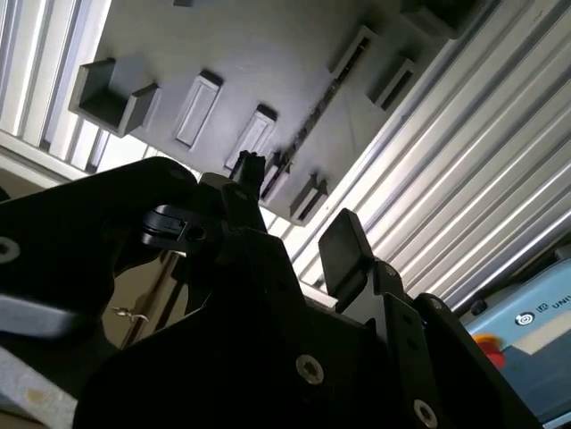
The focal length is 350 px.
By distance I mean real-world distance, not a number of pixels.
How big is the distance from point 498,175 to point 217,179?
0.887 feet

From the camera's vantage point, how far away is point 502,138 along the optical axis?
28.2cm

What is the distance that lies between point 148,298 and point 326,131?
1.291 feet

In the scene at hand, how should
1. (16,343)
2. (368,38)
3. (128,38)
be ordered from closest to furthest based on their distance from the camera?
1. (16,343)
2. (368,38)
3. (128,38)

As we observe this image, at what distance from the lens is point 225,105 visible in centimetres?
26.5

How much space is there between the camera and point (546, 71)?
256 millimetres

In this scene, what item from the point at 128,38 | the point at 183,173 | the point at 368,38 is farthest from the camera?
the point at 128,38

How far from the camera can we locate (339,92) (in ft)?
0.840

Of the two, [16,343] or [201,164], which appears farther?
[201,164]

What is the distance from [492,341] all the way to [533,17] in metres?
0.276

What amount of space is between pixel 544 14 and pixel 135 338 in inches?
21.27

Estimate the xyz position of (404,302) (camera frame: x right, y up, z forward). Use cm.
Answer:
(3.4, -2.5, 10.0)

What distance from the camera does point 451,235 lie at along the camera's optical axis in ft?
1.078

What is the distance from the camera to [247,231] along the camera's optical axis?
0.094 metres

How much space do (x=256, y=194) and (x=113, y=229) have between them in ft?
0.176

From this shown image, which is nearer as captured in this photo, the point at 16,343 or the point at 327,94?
the point at 16,343

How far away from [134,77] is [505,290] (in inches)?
14.74

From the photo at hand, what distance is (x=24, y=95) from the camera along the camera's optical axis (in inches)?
10.79

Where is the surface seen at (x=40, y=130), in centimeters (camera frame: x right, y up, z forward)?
(-20.1, 6.9, 28.8)

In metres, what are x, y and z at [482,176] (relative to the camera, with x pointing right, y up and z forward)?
(0.168, 0.032, 0.298)

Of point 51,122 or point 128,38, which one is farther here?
point 51,122

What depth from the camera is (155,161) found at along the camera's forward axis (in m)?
0.103

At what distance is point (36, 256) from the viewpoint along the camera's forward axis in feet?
0.209
